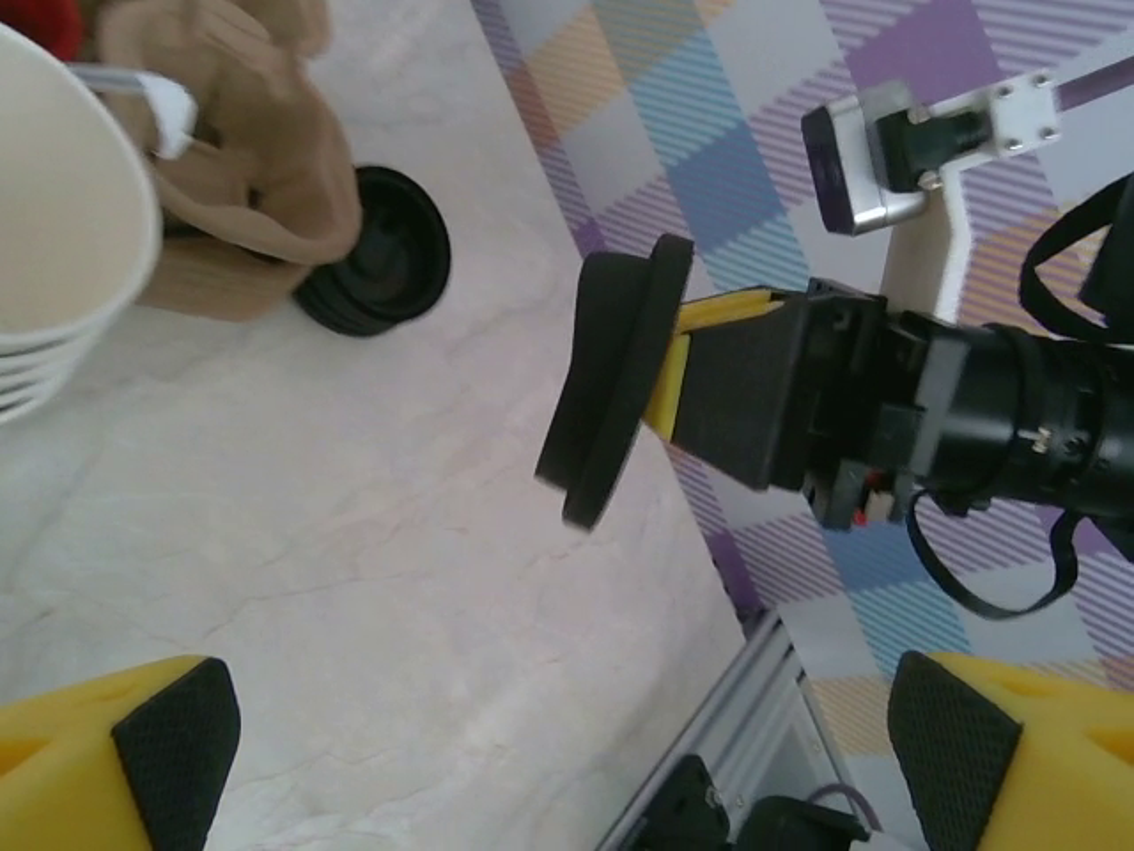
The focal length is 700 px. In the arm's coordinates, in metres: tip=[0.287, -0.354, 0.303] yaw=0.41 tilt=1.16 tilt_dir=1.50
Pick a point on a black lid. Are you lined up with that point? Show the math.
Black lid: at (392, 275)
Going straight down, the gripper lands at: (26, 765)
Error right in the picture ≈ 0.097 m
Error up in the picture ≈ 0.266 m
Picture right, in the arm's axes = (cos(yaw), sin(yaw)) = (cos(0.41), sin(0.41)) = (0.917, 0.399)
Picture up, in the arm's axes = (-sin(yaw), cos(yaw)) = (-0.399, 0.917)
Move = error right * picture right + error up * picture up = 0.097 * (0.917, 0.399) + 0.266 * (-0.399, 0.917) = (-0.017, 0.283) m
Target = tip + move = (0.287, -0.354) + (-0.017, 0.283) = (0.270, -0.071) m
Distance to move = sqrt((-0.017)^2 + 0.283^2) = 0.284 m
Lined up (within 0.02 m)? 0.284 >= 0.02, so no
